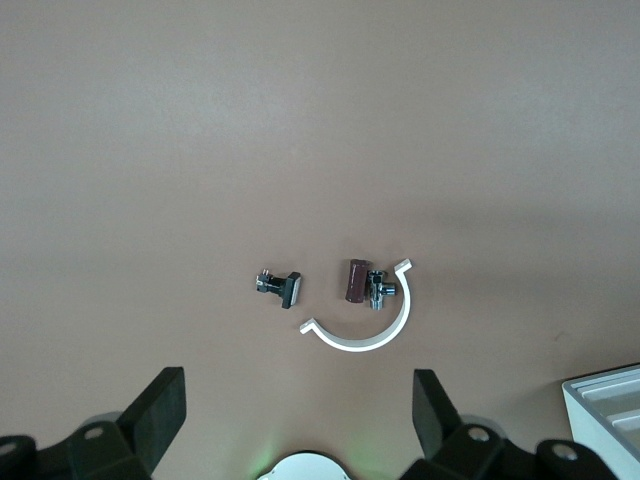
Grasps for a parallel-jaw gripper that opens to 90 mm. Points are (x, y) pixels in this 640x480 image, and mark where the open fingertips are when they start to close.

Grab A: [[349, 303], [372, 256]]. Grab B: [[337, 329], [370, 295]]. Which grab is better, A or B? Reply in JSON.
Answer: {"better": "A", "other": "finger_hits_object"}

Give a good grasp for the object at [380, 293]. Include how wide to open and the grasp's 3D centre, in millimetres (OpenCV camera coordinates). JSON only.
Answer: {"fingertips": [[357, 305], [378, 262]], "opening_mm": 76, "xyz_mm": [68, 61, 594]}

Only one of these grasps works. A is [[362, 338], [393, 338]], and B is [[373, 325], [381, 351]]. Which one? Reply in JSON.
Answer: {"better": "B", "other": "finger_hits_object"}

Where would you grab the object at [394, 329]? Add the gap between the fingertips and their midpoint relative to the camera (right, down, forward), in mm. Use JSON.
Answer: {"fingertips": [[367, 327], [388, 348]], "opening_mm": 50, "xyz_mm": [87, 149, 614]}

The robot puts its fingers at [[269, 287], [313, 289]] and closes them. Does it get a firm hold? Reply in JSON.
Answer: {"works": false, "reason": "finger_hits_object"}

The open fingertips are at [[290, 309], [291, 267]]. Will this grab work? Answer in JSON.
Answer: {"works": true}

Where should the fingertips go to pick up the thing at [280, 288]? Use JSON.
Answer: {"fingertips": [[275, 310], [288, 260]]}

